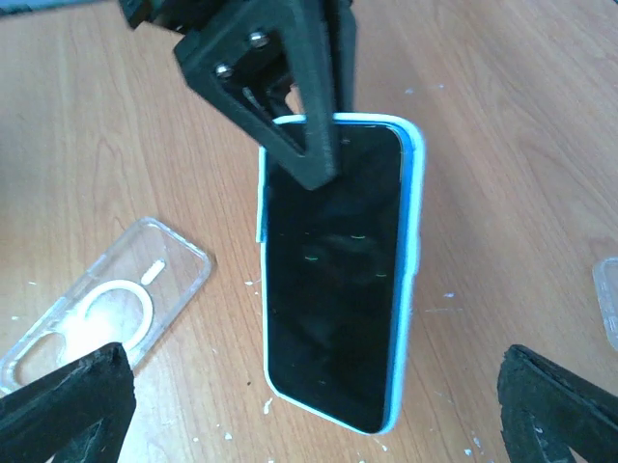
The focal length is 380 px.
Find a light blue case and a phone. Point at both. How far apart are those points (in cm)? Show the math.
Light blue case: pixel (412, 144), depth ≈ 14.6 cm
Phone: pixel (340, 241), depth ≈ 16.9 cm
Difference in the image plane ≈ 4.7 cm
Depth difference = 16.9 - 14.6 = 2.3 cm
Distance = √(difference in the image plane² + depth difference²) = √(4.7² + 2.3²) = 5.2 cm
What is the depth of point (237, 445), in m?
0.249
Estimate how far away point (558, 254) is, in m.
0.307
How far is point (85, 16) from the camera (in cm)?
41.3
